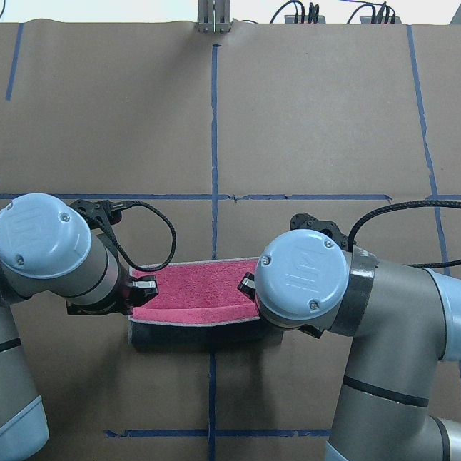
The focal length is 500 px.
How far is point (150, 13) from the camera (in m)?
1.194
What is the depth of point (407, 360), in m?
0.420
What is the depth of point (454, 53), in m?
1.018
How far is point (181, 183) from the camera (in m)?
0.903
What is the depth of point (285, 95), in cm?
97.7
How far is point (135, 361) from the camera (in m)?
0.791
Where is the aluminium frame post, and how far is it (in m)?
(213, 16), 0.989 m
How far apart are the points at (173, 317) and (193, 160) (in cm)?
31.7
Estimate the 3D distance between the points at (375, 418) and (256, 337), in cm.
39.6
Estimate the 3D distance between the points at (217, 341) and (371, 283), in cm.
40.6
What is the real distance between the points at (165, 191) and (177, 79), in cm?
24.9
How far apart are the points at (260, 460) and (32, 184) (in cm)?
60.9
